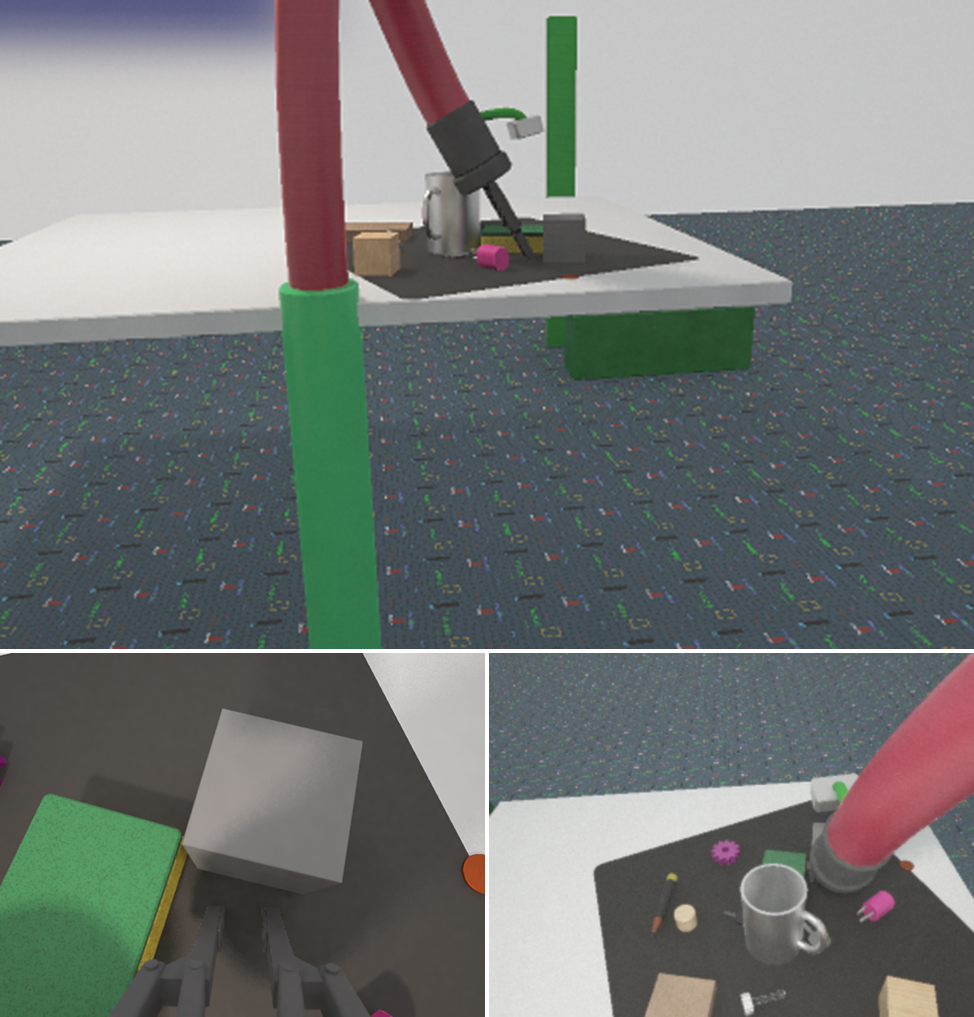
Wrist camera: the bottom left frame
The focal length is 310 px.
[request] Distance the end effector must still advance to draw even with the coin?
[reply] roughly 0.019 m
[request] How should the TCP move vertically in its camera image, up or down, to point straight at the coin?
[reply] up
[request] What lateral correction lines the TCP up with the coin?
[reply] right 0.128 m
